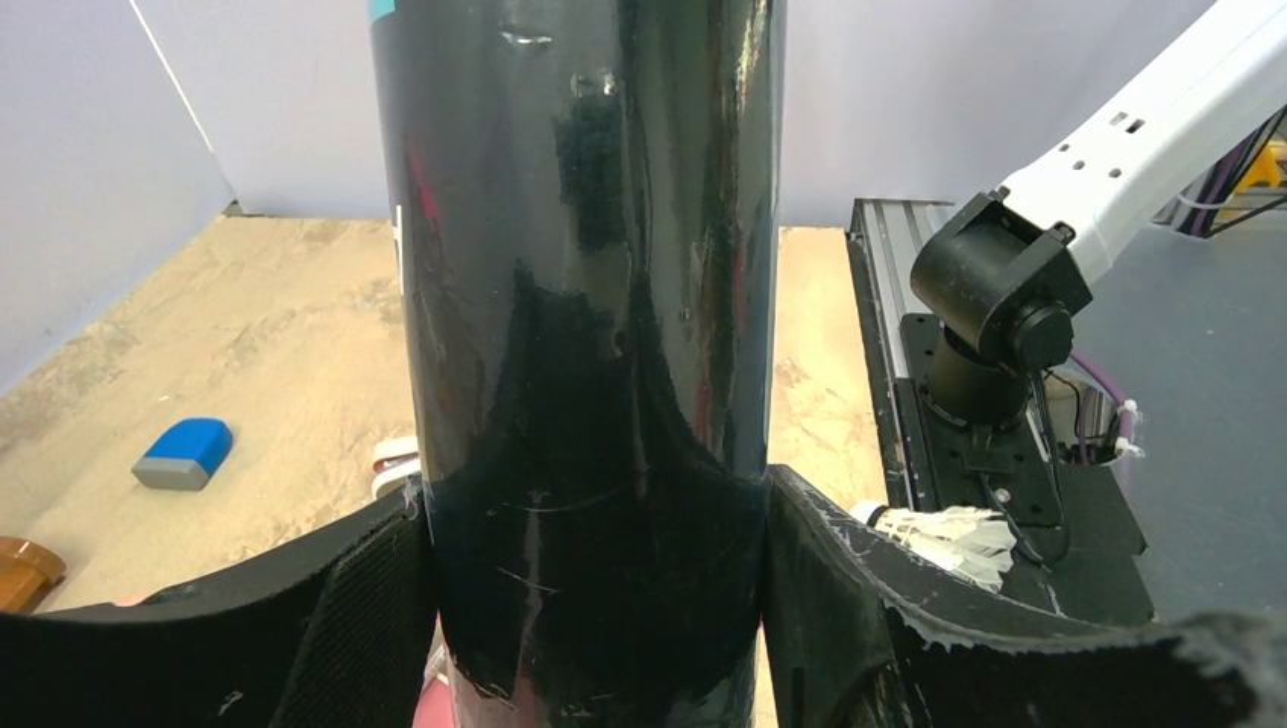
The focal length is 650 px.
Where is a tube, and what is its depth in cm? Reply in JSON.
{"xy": [583, 112], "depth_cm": 8.0}
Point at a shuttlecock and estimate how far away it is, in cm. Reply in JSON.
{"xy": [958, 537], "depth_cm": 32.7}
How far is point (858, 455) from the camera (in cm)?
44.4
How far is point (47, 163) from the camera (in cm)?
57.4
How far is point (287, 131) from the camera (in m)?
0.722
